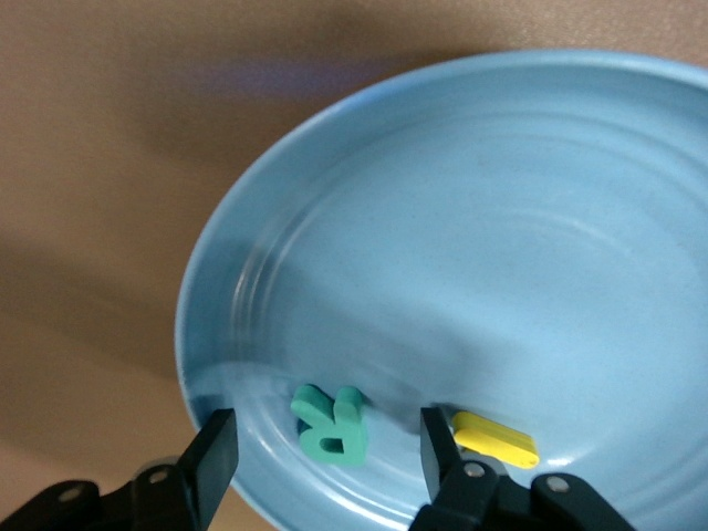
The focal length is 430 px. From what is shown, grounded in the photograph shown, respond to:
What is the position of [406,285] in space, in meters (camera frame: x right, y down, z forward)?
(0.015, 0.006, 0.132)

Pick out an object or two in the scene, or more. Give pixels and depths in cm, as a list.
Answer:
- blue plate (531, 221): 11.8 cm

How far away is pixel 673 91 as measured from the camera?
0.290 feet

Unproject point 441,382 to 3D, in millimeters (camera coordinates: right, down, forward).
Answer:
(29, 39, 146)

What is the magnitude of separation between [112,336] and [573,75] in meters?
0.18

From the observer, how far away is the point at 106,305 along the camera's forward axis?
0.16 m

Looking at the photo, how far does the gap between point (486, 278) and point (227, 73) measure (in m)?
0.09

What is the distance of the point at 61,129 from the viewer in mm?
133

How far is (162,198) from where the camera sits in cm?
13.8

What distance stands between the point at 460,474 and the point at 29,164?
163 mm

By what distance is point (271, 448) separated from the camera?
0.528 feet

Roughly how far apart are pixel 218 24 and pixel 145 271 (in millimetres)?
86

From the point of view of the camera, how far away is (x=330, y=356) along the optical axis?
0.489 feet

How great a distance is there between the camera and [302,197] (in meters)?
0.12

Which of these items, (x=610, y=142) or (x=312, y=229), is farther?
(x=312, y=229)

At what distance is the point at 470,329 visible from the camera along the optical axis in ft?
0.45

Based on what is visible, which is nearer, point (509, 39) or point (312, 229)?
point (509, 39)

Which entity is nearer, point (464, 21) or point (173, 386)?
point (464, 21)
